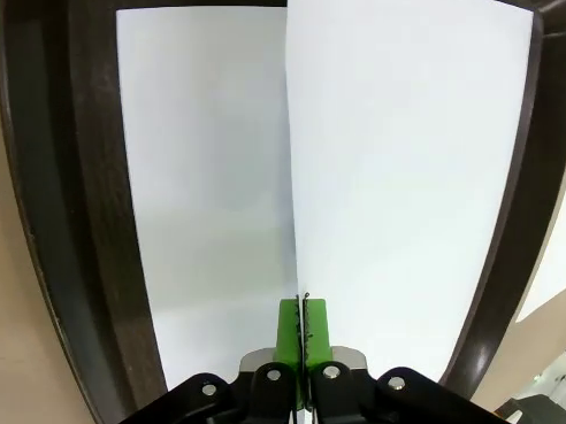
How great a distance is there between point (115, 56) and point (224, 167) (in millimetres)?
56

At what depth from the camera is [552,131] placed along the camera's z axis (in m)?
0.226

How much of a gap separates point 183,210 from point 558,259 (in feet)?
1.312

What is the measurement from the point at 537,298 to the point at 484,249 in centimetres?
19.4

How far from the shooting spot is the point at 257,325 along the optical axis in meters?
0.193

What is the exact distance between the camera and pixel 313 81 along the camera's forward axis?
0.499 ft

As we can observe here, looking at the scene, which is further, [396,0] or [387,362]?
[387,362]

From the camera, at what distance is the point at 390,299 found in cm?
23.5

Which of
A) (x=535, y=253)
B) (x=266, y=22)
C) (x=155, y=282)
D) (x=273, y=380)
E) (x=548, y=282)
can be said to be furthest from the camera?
(x=548, y=282)

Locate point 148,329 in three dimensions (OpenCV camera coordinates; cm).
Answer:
(-5.7, 5.0, 16.6)

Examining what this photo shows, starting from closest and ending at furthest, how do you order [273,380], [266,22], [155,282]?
[273,380] < [266,22] < [155,282]

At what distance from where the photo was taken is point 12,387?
15.2 centimetres

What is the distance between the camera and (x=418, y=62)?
17.1 cm

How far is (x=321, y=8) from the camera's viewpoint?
140 mm

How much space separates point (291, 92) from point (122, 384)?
0.147 m

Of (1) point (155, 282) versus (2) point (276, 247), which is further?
(2) point (276, 247)

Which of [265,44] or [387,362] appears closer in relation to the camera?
[265,44]

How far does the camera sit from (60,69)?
4.28 inches

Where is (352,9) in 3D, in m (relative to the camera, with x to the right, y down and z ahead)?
(0.027, -0.078, 0.146)

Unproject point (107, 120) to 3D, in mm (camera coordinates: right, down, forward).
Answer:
(-57, -29, 124)

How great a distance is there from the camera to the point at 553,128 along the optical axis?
225 millimetres

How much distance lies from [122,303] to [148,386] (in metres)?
0.053

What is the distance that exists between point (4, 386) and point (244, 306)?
12.3 centimetres
